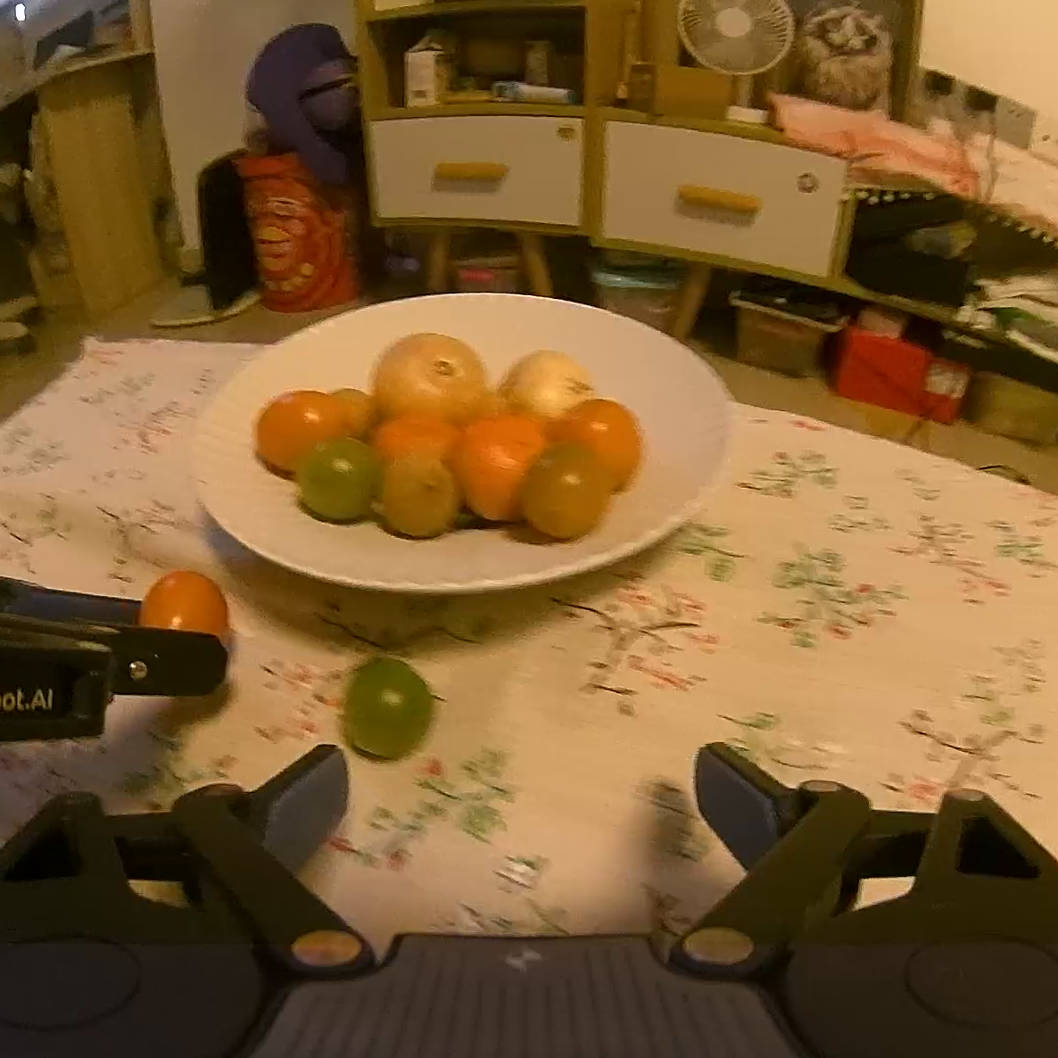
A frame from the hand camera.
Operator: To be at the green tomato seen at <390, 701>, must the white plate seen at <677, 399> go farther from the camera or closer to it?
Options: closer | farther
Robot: closer
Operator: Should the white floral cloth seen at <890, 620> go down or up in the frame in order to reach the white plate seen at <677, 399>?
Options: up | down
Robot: up
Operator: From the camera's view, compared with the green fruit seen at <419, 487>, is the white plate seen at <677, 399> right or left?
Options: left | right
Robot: right
